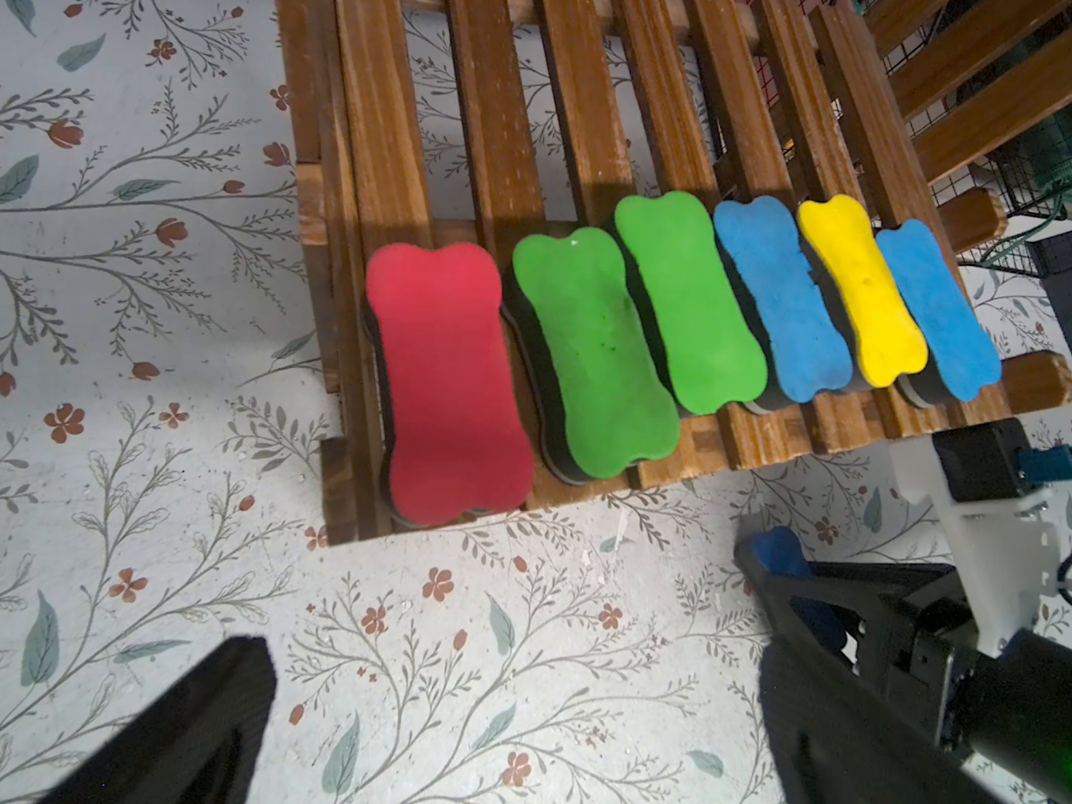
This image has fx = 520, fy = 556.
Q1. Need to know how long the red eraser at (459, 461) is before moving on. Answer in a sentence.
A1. Physically, the red eraser at (459, 461) is about 65 millimetres in length.

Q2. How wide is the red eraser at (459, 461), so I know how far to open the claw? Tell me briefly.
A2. The red eraser at (459, 461) has a width of 33 millimetres.

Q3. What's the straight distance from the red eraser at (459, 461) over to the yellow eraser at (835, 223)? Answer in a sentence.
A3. The estimated distance from the yellow eraser at (835, 223) to the red eraser at (459, 461) is 167 millimetres.

